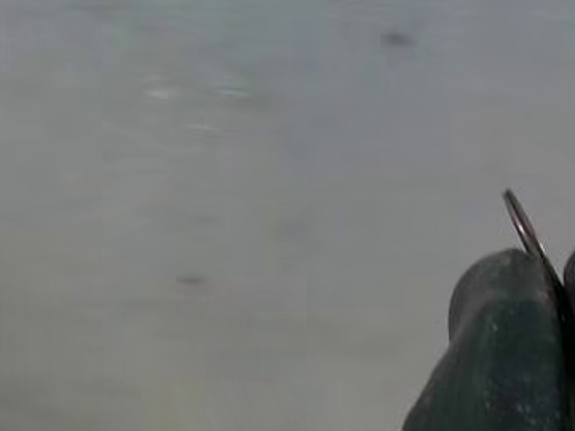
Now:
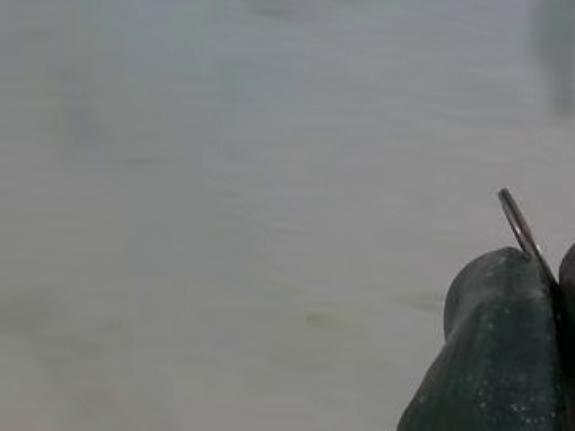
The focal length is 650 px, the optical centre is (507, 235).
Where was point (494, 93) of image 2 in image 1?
out of view
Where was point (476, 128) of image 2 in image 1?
out of view
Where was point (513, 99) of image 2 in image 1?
out of view
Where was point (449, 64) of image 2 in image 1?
out of view
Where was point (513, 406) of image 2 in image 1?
on the gripper
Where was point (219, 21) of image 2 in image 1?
out of view
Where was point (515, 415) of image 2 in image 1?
on the gripper
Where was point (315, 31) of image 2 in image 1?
out of view
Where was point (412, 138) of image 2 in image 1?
out of view
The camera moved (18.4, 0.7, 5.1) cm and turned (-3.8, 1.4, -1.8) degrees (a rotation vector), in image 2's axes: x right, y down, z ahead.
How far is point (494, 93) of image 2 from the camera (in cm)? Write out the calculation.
Match in image 1: out of view, so can't triangulate
Depth: about 24.1 cm
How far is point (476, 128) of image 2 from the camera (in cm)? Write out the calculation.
Match in image 1: out of view, so can't triangulate
Depth: about 25.0 cm
